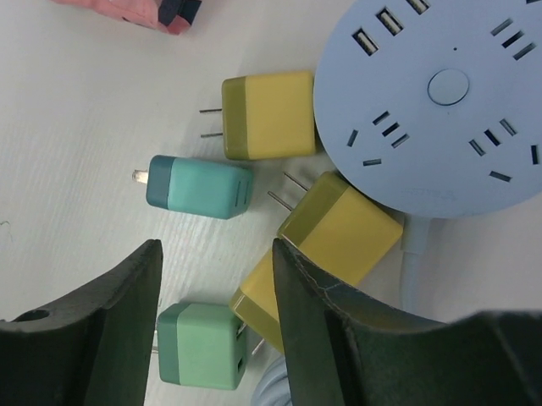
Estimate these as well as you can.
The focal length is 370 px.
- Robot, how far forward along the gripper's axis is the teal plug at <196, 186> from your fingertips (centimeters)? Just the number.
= 3.5
